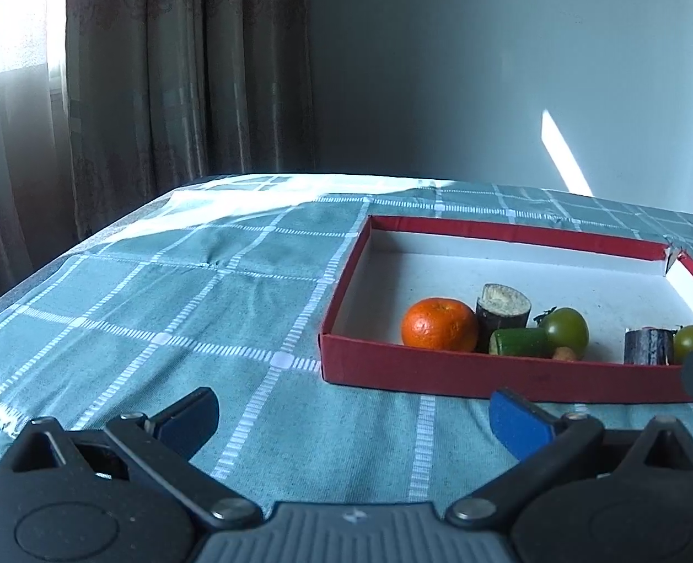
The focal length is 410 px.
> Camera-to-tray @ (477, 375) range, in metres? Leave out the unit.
0.199
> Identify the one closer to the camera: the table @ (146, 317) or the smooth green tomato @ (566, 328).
smooth green tomato
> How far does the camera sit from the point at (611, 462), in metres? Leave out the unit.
0.079
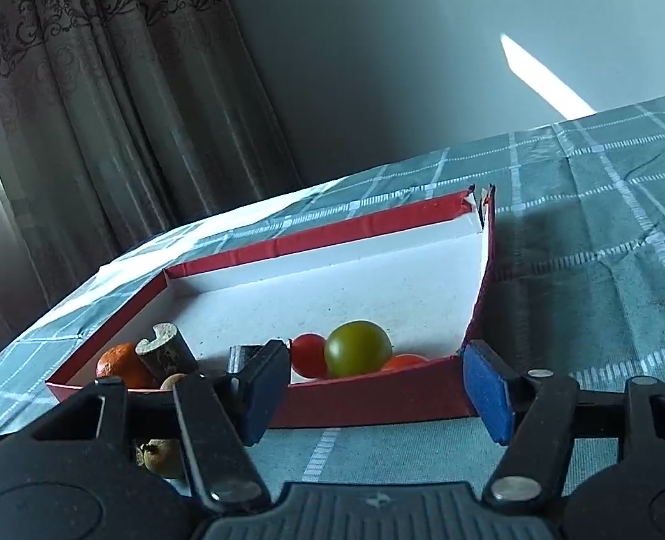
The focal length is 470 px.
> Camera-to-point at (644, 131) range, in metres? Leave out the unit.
0.409
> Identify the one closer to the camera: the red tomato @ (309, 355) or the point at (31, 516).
point at (31, 516)
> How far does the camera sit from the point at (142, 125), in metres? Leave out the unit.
1.096
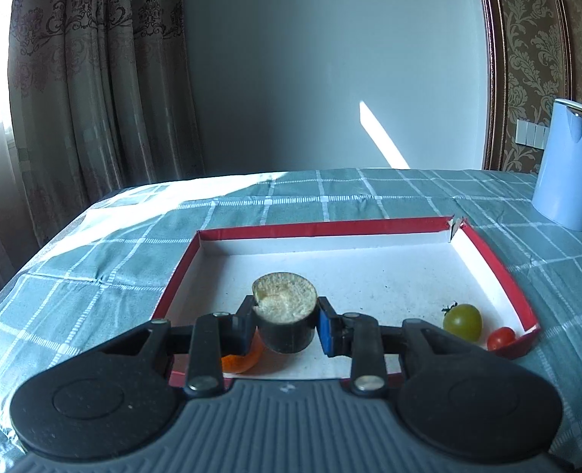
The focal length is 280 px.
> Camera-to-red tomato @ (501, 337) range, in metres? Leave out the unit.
0.164
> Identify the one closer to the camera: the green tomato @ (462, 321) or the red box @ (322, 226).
green tomato
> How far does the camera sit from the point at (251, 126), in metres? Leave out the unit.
1.127
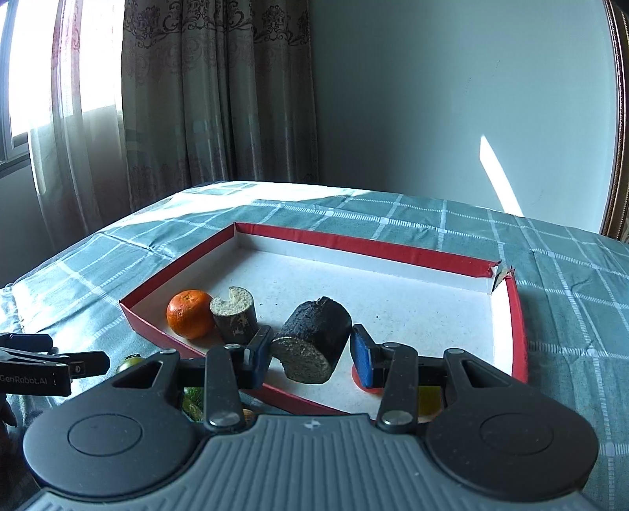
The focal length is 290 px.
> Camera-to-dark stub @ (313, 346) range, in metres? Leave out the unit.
0.112
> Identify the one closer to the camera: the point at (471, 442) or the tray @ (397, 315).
point at (471, 442)
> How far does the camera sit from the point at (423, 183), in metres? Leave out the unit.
1.041
